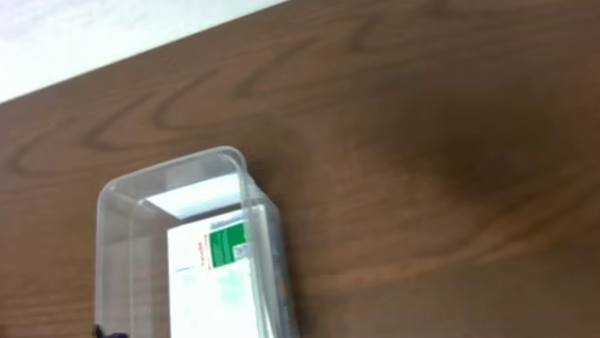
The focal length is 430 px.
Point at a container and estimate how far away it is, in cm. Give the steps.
Location: (207, 330)
Endpoints: (103, 326), (289, 296)
Apparent size = sqrt((289 - 103)^2 + (326 - 296)^2) = 188 px
Real size ≈ 14.3 cm
Distance = focal length * real size / apparent size = 430 * 14.3 / 188 = 32.7 cm
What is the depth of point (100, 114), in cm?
51.3
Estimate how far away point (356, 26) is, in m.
0.46
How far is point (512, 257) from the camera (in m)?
0.35
